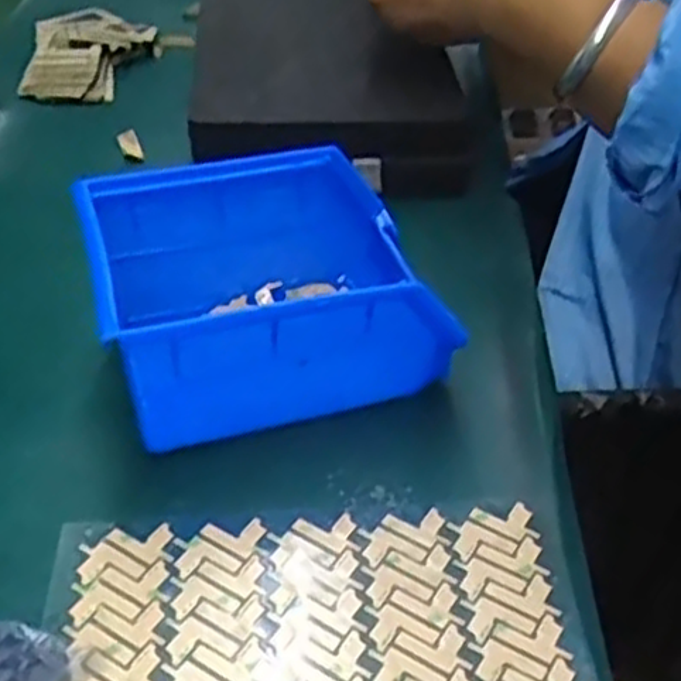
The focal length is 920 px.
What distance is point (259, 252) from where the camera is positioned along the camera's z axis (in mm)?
442

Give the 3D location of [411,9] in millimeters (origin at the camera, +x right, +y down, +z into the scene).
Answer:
(38, -177, 490)

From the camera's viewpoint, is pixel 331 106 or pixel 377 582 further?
pixel 331 106

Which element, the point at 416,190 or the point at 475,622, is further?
the point at 416,190

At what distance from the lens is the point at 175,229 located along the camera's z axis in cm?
41.7

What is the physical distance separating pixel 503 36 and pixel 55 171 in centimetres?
26.3

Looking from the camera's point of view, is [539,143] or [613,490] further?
[539,143]

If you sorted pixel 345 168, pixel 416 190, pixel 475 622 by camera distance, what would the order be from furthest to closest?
pixel 416 190
pixel 345 168
pixel 475 622

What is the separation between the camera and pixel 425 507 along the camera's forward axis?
0.35 meters

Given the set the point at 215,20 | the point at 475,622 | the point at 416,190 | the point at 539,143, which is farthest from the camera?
the point at 539,143

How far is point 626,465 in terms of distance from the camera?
63.0cm

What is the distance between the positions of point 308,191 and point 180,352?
124 mm

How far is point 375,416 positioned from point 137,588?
119 mm

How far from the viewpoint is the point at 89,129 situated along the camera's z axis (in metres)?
0.58

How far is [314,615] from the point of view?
0.32m

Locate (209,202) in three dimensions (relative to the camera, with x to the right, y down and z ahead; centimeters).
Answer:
(-5.8, -6.1, 41.5)

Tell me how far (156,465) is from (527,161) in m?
0.52

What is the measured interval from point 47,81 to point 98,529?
1.207 ft

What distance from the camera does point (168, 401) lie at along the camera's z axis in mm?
352

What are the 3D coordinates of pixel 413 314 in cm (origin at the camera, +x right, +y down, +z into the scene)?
(2.8, -1.0, 35.4)

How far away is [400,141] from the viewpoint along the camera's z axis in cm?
51.2

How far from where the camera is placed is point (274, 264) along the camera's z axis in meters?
0.45

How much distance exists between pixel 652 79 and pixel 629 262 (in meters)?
0.26
